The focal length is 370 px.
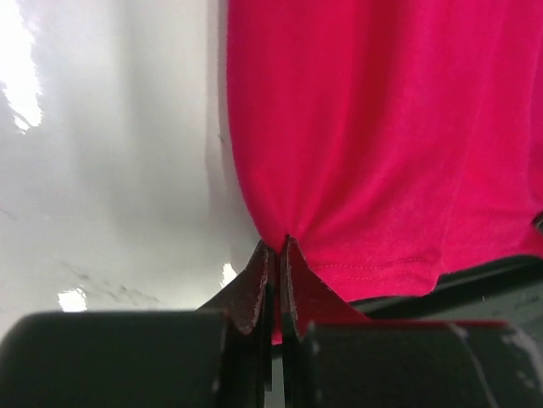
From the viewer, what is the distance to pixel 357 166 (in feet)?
0.47

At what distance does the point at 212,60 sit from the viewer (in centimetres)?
11.3

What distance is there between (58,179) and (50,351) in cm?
9.3

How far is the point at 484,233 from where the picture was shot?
0.19 meters

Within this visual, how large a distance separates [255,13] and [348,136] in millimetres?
55

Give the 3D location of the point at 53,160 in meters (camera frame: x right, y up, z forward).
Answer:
(-0.065, 0.013, 0.109)

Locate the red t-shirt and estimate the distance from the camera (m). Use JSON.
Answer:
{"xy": [398, 136], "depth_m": 0.142}

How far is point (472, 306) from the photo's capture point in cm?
24.0

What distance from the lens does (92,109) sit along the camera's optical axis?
107mm

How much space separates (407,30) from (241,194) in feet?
0.27

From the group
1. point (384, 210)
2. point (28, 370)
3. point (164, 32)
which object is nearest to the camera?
point (28, 370)

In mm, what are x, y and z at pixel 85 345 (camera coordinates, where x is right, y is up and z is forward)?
(-17, -13, 34)

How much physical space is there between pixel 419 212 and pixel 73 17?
0.484 feet

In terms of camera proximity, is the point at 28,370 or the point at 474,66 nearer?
the point at 28,370

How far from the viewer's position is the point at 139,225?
0.13 m

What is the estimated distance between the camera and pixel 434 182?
0.532 feet

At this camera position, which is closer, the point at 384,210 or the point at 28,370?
the point at 28,370

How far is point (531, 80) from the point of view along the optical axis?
0.16 m
